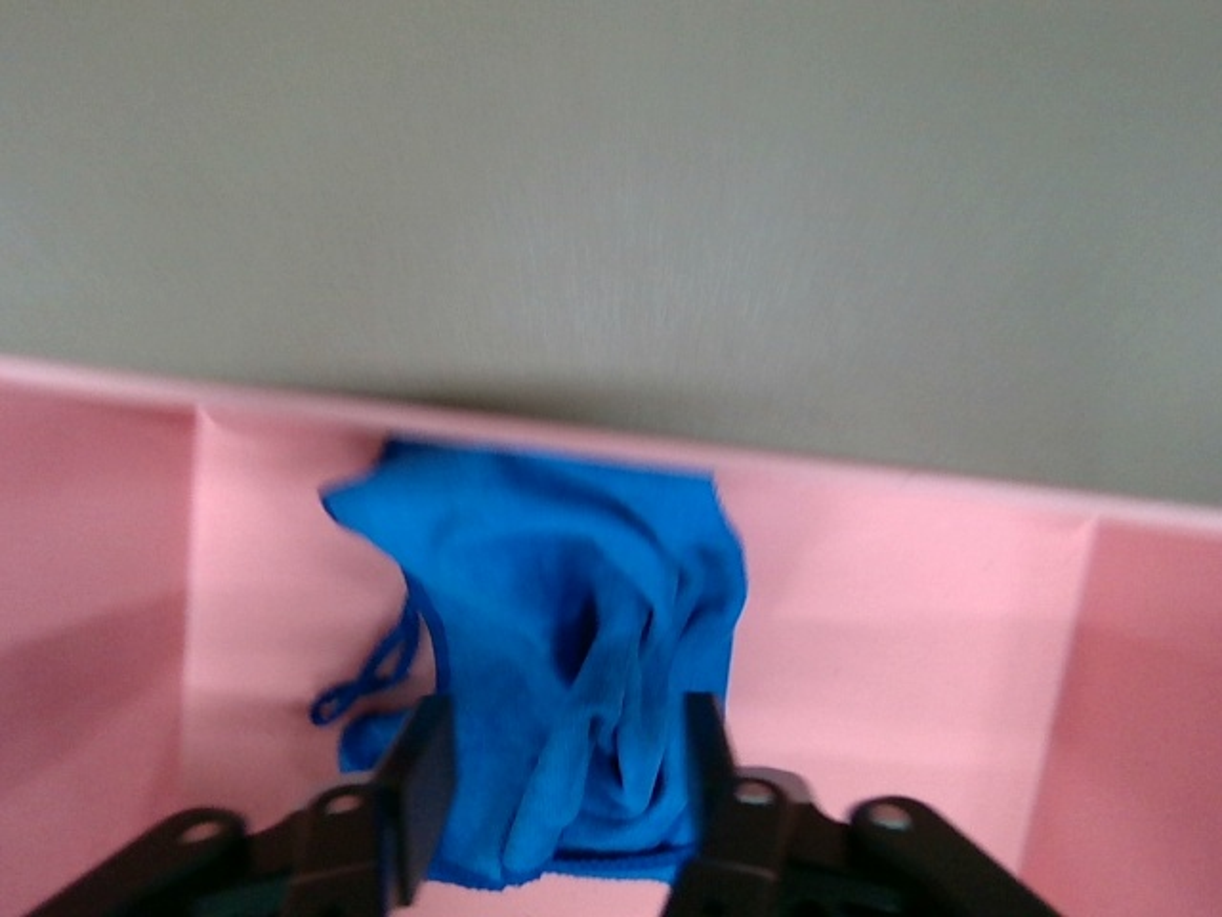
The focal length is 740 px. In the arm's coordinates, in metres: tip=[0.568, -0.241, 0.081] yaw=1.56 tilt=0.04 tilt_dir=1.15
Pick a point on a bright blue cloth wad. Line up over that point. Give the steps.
Bright blue cloth wad: pixel (579, 587)
Spot straight below the gripper: (570, 646)
Offset right in the picture ≈ 0.003 m
Offset up in the picture ≈ 0.019 m
Picture right, in the arm's axes = (cos(yaw), sin(yaw)) = (cos(1.56), sin(1.56)) = (0.011, 1.000)
Picture up, in the arm's axes = (-sin(yaw), cos(yaw)) = (-1.000, 0.011)
Move = offset right * picture right + offset up * picture up = 0.003 * (0.011, 1.000) + 0.019 * (-1.000, 0.011) = (-0.019, 0.003) m
Goal = tip + move = (0.568, -0.241) + (-0.019, 0.003) = (0.549, -0.238) m
Length of the move = sqrt((-0.019)^2 + 0.003^2) = 0.019 m
Already lined up (within 0.02 m)? 0.019 < 0.02, so yes
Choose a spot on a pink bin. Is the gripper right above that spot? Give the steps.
Pink bin: pixel (995, 654)
Spot straight below the gripper: (570, 646)
Offset right in the picture ≈ 0.150 m
Offset up in the picture ≈ -0.023 m
Picture right, in the arm's axes = (cos(yaw), sin(yaw)) = (cos(1.56), sin(1.56)) = (0.011, 1.000)
Picture up, in the arm's axes = (-sin(yaw), cos(yaw)) = (-1.000, 0.011)
Move = offset right * picture right + offset up * picture up = 0.150 * (0.011, 1.000) + (-0.023) * (-1.000, 0.011) = (0.025, 0.150) m
Goal = tip + move = (0.568, -0.241) + (0.025, 0.150) = (0.593, -0.091) m
Length of the move = sqrt(0.025^2 + 0.150^2) = 0.152 m
Lined up (within 0.02 m)? 0.152 >= 0.02, so no
